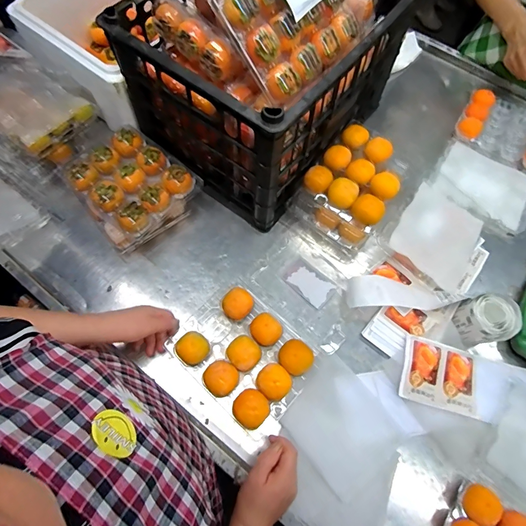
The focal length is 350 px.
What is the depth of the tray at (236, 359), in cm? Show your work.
Endpoints: (189, 318), (280, 409)
Real span ≈ 22.0 cm
Apparent span = √((280 − 189)² + (409 − 318)²) = 129 px
Depth = focal length × real span / apparent span = 350 × 22.0 / 129 = 59.7 cm
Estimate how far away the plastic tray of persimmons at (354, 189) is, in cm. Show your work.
Endpoints: (384, 137), (318, 232)
Real span ≈ 23.4 cm
Apparent span = √((384 − 318)² + (232 − 137)²) = 116 px
Depth = focal length × real span / apparent span = 350 × 23.4 / 116 = 70.6 cm
